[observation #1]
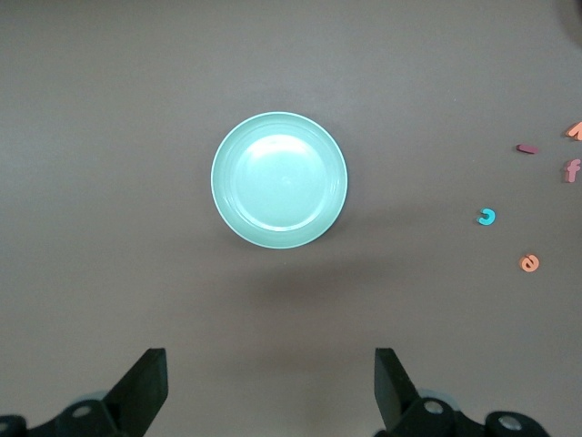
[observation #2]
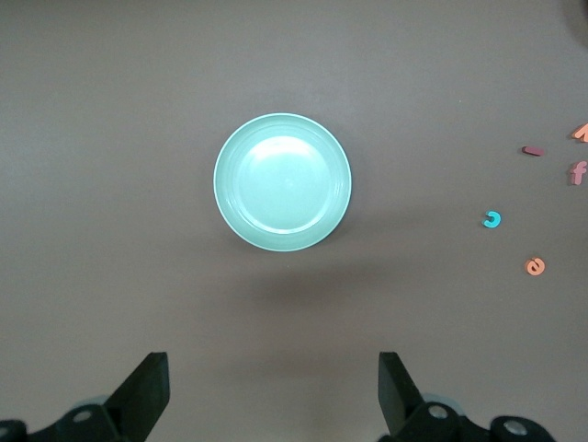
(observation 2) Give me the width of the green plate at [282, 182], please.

0.199 m

